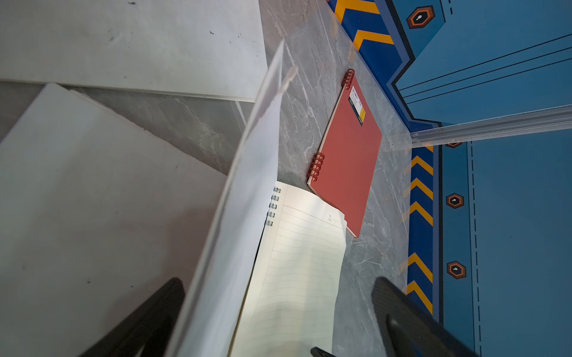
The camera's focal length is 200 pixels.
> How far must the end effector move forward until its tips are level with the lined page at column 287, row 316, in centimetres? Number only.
9.0
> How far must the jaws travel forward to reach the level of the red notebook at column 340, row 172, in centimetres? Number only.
26.4
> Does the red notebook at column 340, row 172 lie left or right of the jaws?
right
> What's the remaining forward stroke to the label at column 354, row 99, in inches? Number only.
14.4
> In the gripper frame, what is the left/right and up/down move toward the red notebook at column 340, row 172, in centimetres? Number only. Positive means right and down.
(11.1, 7.2)
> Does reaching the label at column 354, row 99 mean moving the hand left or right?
right
